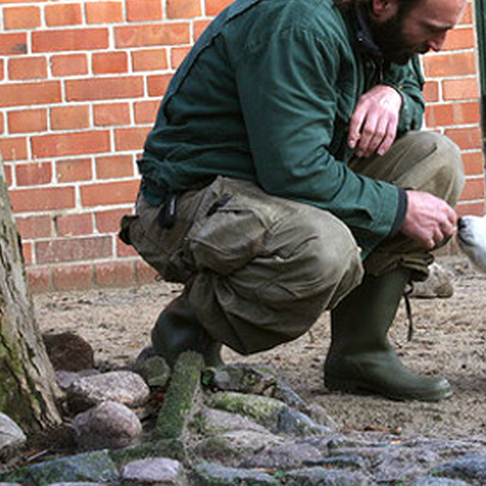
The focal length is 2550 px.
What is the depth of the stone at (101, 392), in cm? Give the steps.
Edge pixels: (66, 394), (149, 388)
Actual size ~ 22.9 cm
Size in the image = sqrt((149 - 66)**2 + (394 - 388)**2) = 83 px
Distance from the camera = focal length * actual size / size in the image = 2550 * 22.9 / 83 = 703.6 cm
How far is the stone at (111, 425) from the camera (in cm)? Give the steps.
Edge pixels: (72, 425), (142, 425)
Actual size ~ 17.7 cm
Size in the image = 142 - 72 = 70 px
Distance from the camera = focal length * actual size / size in the image = 2550 * 17.7 / 70 = 644.8 cm
